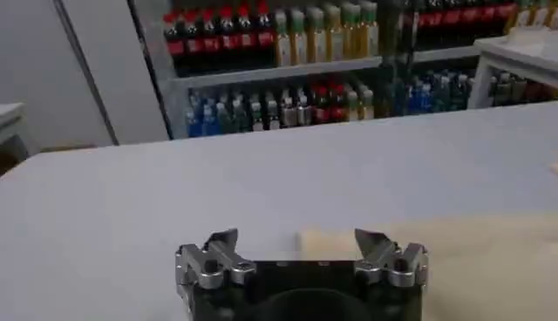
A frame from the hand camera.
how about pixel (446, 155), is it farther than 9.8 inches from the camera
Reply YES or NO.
YES
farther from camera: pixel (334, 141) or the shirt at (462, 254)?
Pixel (334, 141)
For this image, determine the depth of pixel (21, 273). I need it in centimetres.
29 centimetres
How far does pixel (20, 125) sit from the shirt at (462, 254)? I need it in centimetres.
112 centimetres
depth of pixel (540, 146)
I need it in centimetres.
40 centimetres
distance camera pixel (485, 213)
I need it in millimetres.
304 millimetres
